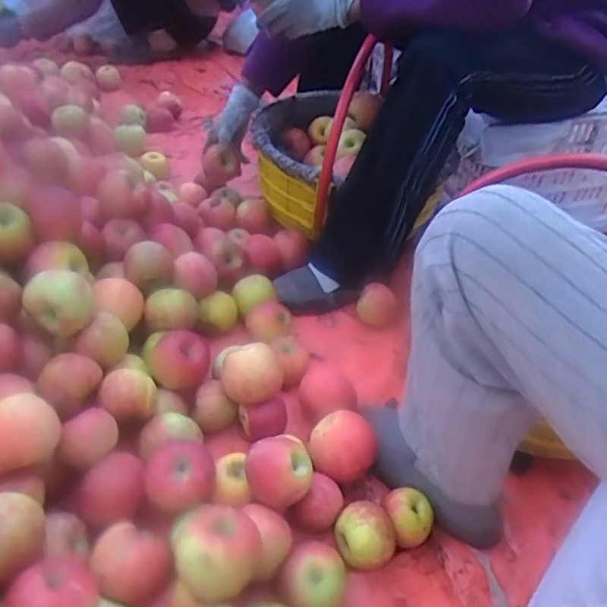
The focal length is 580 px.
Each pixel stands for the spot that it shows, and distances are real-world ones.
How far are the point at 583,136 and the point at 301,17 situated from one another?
60.8 centimetres

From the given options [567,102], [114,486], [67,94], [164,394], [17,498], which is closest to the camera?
[17,498]

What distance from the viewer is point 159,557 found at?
0.61 m

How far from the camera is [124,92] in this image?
67.37 inches

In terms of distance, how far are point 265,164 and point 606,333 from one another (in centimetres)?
80.9

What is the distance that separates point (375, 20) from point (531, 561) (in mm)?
770

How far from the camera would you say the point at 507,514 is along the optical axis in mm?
740

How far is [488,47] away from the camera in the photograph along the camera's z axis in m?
0.81

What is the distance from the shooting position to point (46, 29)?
1.74 metres

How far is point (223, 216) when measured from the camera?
113.1 centimetres

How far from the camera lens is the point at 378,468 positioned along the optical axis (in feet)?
2.53

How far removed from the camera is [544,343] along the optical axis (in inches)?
15.21

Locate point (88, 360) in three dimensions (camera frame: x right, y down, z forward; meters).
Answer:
(-0.270, 0.072, 0.722)

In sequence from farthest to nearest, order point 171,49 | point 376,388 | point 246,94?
point 171,49 > point 246,94 > point 376,388

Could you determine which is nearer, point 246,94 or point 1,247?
point 1,247

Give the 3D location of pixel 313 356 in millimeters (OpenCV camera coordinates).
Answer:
(16, 84, 916)

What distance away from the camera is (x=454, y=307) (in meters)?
0.44

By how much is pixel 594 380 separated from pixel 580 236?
0.10 metres

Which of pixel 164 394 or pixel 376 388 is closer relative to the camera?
pixel 164 394

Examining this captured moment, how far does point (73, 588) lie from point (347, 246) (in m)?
0.65

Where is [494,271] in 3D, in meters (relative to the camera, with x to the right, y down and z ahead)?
(0.136, -0.023, 0.410)

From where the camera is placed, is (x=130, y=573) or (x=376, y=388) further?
(x=376, y=388)

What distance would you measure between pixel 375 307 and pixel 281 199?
0.29 m
